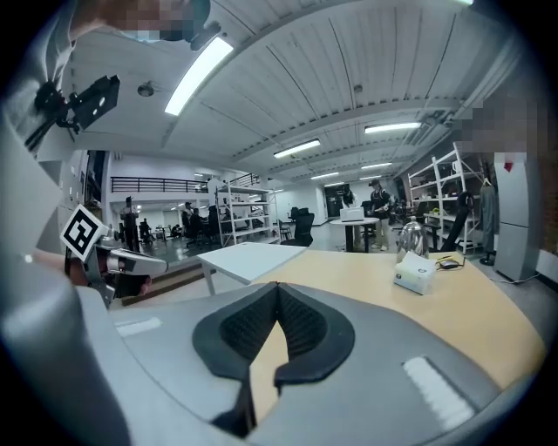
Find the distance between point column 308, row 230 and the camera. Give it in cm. 262 cm
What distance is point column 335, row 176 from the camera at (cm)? 493 cm
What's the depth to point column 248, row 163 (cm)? 418 cm
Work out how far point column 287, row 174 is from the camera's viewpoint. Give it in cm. 514 cm
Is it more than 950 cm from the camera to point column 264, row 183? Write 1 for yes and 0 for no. 0
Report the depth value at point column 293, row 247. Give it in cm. 108 cm
